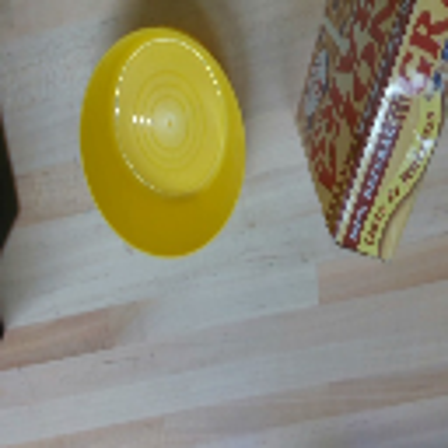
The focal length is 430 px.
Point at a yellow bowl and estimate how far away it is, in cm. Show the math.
Pixel: (162, 131)
Edges: (82, 141), (243, 141)
Size in pixels = 243 − 82 = 161 px
Physical size ≈ 11.7 cm
Distance from the camera = focal length × physical size / size in pixels = 430 × 11.7 / 161 = 31.2 cm
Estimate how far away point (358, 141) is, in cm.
21.7
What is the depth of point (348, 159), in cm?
22.5
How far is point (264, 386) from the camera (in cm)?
43.2
